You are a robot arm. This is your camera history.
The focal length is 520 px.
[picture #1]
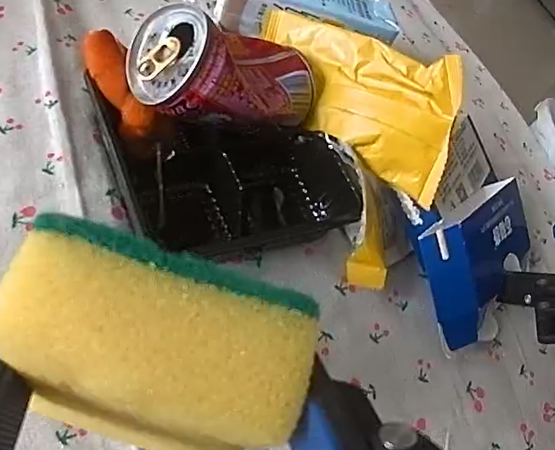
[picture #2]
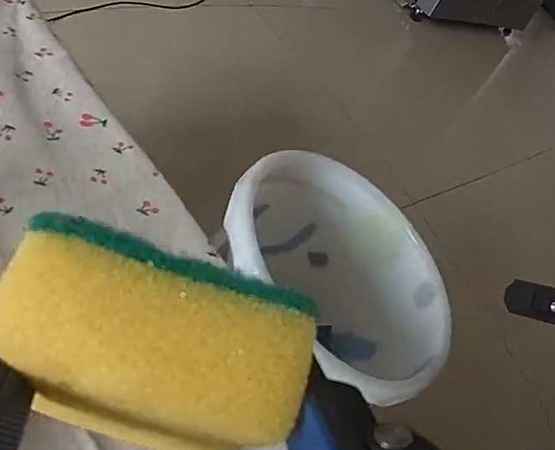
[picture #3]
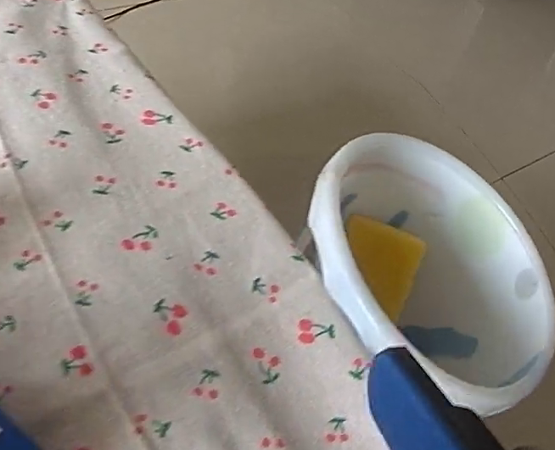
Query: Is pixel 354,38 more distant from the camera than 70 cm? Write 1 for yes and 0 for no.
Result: 1
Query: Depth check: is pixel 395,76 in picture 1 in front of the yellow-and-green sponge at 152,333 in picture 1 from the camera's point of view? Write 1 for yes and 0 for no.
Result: 0
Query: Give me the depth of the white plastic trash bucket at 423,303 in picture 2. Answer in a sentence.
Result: The white plastic trash bucket at 423,303 in picture 2 sits about 38.8 cm away.
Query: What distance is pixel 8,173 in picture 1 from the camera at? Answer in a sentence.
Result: Pixel 8,173 in picture 1 sits about 21.7 cm away.
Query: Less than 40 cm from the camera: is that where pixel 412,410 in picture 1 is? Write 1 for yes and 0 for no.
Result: 1
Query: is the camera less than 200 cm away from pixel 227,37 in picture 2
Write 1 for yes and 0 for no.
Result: 1
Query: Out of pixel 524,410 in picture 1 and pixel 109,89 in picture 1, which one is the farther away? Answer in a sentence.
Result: Pixel 524,410 in picture 1 is further.
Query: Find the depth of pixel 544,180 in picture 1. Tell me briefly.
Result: Approximately 40.8 cm.
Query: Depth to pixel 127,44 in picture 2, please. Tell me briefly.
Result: 86.6 cm.
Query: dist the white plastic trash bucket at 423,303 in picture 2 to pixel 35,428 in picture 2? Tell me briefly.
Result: 29.1 cm or so.
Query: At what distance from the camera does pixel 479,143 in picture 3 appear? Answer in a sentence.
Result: The depth is 88.9 cm.
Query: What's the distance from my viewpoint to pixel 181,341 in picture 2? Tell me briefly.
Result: About 9.5 cm.
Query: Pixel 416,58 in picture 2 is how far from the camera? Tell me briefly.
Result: Depth: 134.1 cm.
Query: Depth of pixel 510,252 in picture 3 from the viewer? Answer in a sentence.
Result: It's roughly 35.3 cm from the lens.
